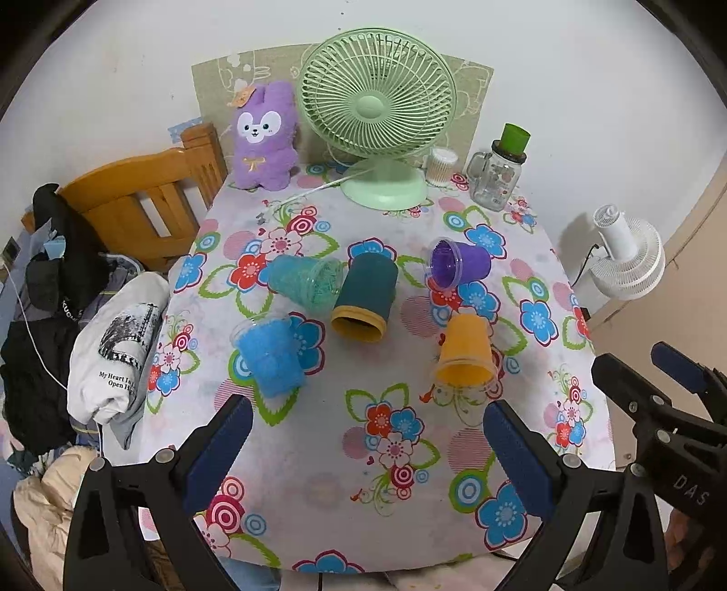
Along the viewing direction, how far away is the point at x=405, y=517?
0.254 meters.
Please tell me the depth of the point at x=432, y=512 as seen from the camera.
0.257 meters.
Check which of the point at x=363, y=245 and the point at x=348, y=343 is farther from the camera.
The point at x=363, y=245.
Depth of the point at x=359, y=328 from the viewer?
0.363 meters.
Please identify which of the point at x=323, y=499 and the point at x=205, y=245 is nearest the camera.
The point at x=323, y=499.
